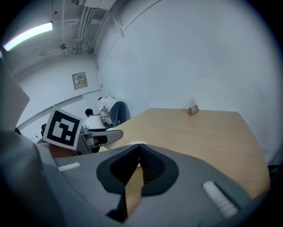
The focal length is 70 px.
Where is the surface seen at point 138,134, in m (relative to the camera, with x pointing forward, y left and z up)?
(0.430, 0.017, -0.148)

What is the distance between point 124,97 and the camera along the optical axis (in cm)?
128.2

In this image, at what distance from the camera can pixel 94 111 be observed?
194.3 cm

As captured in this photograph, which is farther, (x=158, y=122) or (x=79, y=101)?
(x=79, y=101)

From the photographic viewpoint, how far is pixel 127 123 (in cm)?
63.0

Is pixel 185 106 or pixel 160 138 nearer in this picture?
pixel 160 138

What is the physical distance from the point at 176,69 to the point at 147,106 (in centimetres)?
58.9

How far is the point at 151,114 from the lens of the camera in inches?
27.53

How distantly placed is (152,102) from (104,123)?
46.44 inches

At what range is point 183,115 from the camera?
50.4 cm

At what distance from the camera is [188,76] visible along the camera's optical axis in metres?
0.468

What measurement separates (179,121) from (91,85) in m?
2.457

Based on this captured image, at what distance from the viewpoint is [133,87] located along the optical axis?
1006 millimetres

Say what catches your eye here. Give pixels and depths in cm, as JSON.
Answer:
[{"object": "small holder", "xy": [193, 108], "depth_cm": 46.3}]

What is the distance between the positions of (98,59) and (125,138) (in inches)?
94.73

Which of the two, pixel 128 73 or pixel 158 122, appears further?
pixel 128 73

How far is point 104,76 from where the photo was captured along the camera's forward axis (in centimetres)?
160.4

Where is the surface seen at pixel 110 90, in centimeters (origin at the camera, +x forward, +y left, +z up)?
(162.5, 81.0, 56.6)
